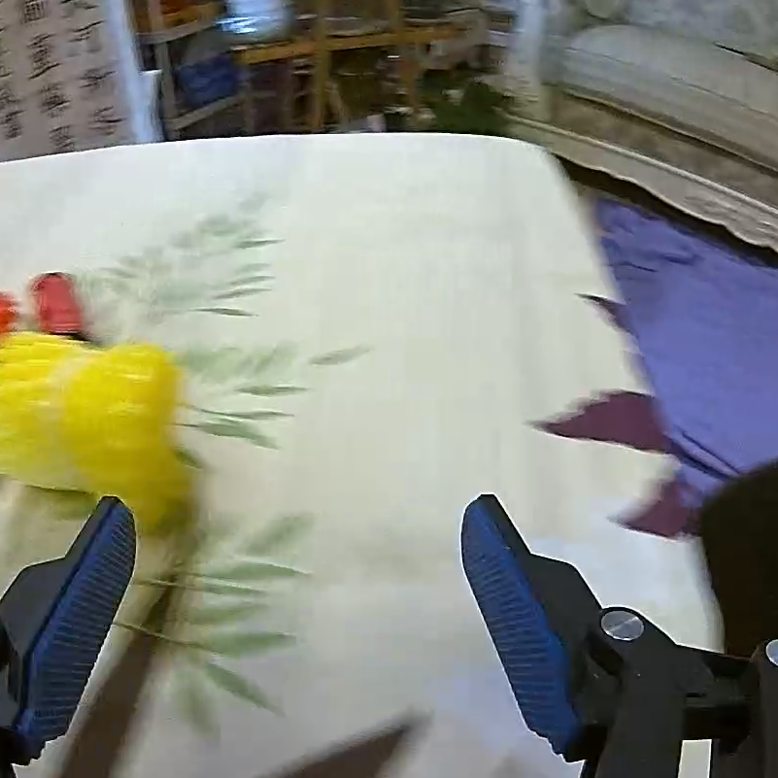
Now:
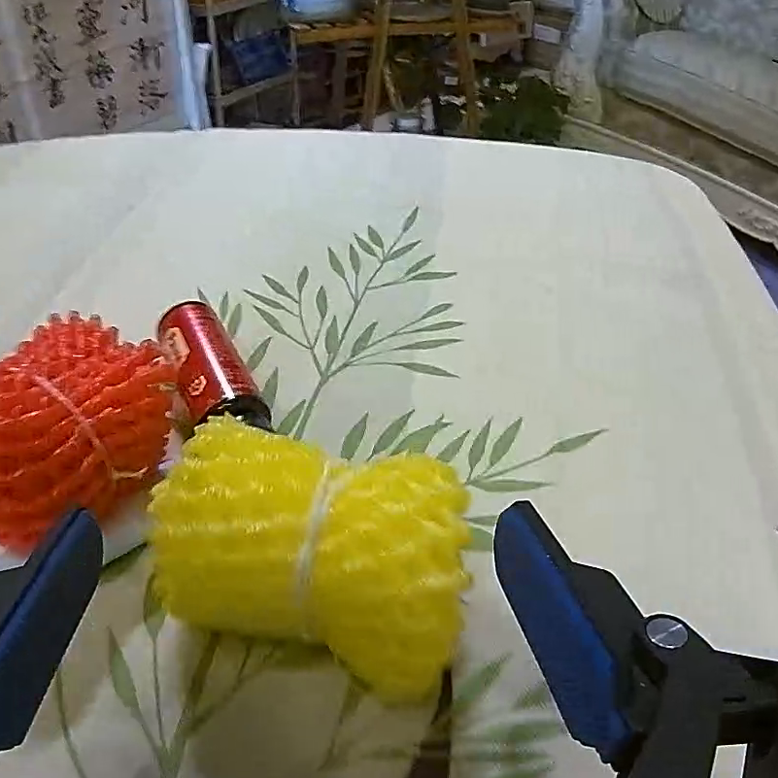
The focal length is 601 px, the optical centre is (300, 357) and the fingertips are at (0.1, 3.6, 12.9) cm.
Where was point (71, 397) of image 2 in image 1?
out of view
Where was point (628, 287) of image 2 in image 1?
[442, 239]
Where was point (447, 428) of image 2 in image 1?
[233, 353]
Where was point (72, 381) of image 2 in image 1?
out of view
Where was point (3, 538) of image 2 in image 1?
out of view
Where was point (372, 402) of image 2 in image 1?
[178, 338]
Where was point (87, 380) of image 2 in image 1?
out of view
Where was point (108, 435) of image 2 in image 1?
out of view
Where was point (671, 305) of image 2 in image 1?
[480, 250]
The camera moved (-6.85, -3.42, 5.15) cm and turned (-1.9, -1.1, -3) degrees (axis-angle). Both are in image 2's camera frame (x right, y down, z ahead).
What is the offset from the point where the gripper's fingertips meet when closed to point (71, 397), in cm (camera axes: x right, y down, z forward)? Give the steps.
Match in image 1: out of view, so can't triangulate
Depth ≈ 14.3 cm
Right of the camera ≈ -5.8 cm
Down from the camera ≈ 1.0 cm
Offset = (right, down, depth) − fingertips = (-5.8, 1.0, 14.3) − (0.1, 3.6, 12.9) = (-5.9, -2.6, 1.4) cm
Would the fingertips close on that exact spot? no
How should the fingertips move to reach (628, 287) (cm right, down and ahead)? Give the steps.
Match in image 1: (442, 239)
Lens distortion: too large to triangulate
Depth ≈ 23.2 cm
Right of the camera ≈ 14.3 cm
Down from the camera ≈ -3.0 cm
Offset = (right, down, depth) − fingertips = (14.3, -3.0, 23.2) − (0.1, 3.6, 12.9) = (14.2, -6.6, 10.3) cm
Would the fingertips close on that exact spot? no
